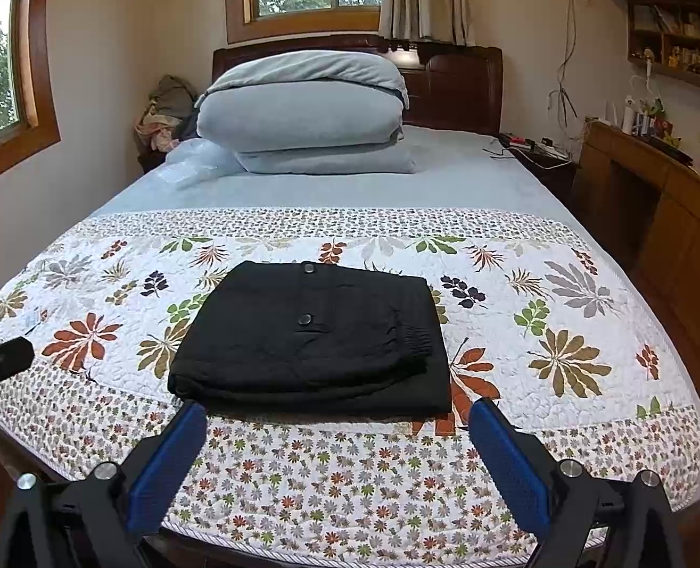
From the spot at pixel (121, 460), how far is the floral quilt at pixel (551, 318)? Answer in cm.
The vector from the spot at pixel (121, 460) to the floral quilt at pixel (551, 318) has a length of 66.9 centimetres.
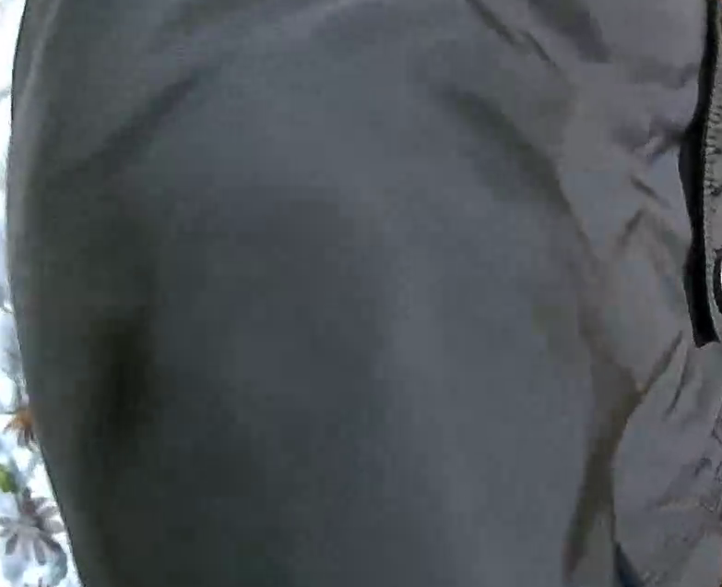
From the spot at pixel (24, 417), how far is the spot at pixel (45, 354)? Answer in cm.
The vector from the spot at pixel (24, 417) to the spot at pixel (45, 354) has a length of 4.8 centimetres.
